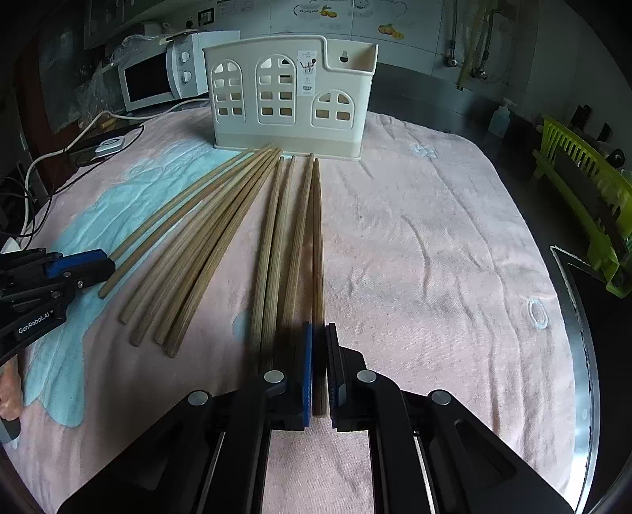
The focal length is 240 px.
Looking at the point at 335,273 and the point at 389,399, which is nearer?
the point at 389,399

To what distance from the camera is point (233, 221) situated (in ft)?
0.596

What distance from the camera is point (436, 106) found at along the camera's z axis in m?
0.722

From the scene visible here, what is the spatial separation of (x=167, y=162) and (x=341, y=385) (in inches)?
13.07

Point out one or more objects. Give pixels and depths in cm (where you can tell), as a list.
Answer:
- towel [435, 257]: 17.1 cm
- soap bottle [500, 117]

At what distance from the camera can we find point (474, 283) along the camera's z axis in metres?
0.157

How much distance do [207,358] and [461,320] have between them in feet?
0.523

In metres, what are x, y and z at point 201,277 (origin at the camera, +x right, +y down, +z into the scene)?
(-0.075, 0.006, 0.147)

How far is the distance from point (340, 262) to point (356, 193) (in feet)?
0.280

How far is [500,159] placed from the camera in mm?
408

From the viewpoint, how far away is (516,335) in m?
0.130

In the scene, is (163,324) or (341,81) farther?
(341,81)

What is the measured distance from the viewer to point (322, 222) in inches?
7.40

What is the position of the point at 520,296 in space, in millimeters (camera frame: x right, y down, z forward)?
(174, 23, 151)

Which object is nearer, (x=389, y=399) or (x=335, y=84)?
(x=389, y=399)

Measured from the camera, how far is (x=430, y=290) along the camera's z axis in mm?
153

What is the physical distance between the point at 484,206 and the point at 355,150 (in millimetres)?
165

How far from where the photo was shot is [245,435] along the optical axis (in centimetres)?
5.0
